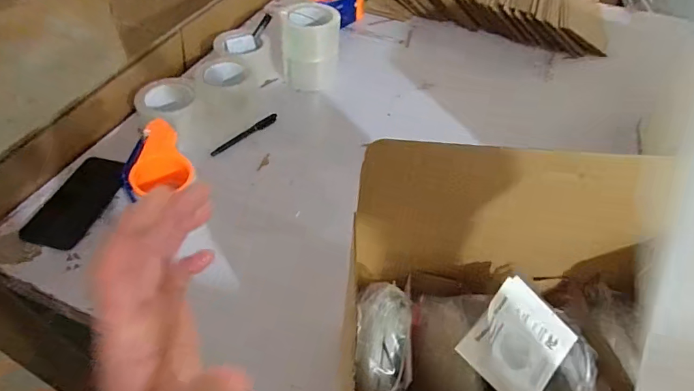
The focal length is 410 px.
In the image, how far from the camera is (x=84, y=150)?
631mm

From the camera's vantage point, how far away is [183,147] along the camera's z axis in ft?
2.223

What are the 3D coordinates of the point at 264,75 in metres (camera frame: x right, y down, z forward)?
(-0.162, -0.234, 0.805)

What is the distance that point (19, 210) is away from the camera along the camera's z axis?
0.554 meters

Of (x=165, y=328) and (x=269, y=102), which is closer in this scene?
(x=165, y=328)

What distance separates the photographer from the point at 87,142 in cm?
63.0

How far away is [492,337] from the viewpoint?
321 mm

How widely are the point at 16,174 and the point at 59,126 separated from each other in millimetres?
85

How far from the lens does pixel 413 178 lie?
0.313 metres

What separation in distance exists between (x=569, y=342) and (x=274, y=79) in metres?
0.682

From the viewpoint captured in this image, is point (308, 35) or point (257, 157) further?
point (308, 35)

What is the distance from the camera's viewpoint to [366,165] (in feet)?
0.962

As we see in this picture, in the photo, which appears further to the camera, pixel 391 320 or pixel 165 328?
pixel 391 320

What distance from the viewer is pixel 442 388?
341mm

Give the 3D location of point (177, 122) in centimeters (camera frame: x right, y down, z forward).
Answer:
(-27.5, -11.9, 66.3)

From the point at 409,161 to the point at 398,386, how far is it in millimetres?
181

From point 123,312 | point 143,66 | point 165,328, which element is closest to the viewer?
point 123,312

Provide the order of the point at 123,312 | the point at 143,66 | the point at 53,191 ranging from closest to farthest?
1. the point at 123,312
2. the point at 53,191
3. the point at 143,66

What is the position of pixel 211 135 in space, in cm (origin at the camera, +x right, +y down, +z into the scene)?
(-24.1, -10.6, 72.4)

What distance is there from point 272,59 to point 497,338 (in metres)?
0.681

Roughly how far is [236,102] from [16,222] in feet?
1.260

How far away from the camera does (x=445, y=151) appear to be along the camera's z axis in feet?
0.980

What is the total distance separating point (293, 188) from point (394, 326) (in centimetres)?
34.0
